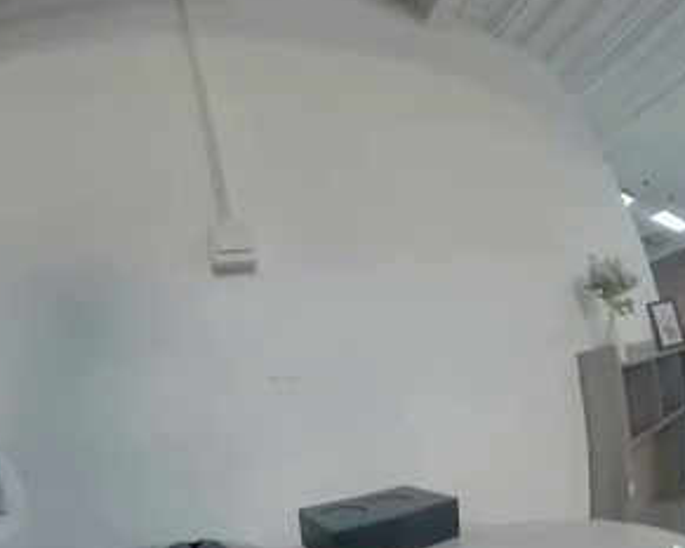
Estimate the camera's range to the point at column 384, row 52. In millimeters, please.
~1265 millimeters
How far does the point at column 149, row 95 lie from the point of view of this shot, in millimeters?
~782 millimeters
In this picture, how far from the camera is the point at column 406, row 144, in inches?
~42.2 inches
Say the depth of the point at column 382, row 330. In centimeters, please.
~78.9 centimeters
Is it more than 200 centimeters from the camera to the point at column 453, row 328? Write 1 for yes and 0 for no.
0
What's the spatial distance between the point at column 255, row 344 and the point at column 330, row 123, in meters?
~0.636 meters
